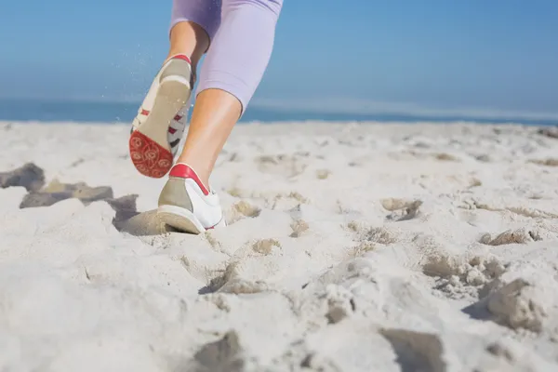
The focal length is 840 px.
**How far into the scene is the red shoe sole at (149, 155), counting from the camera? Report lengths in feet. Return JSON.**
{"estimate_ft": 5}

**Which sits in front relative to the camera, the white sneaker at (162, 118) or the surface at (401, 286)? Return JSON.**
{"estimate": "surface at (401, 286)"}

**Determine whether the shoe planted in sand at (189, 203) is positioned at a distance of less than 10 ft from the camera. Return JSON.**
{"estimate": true}

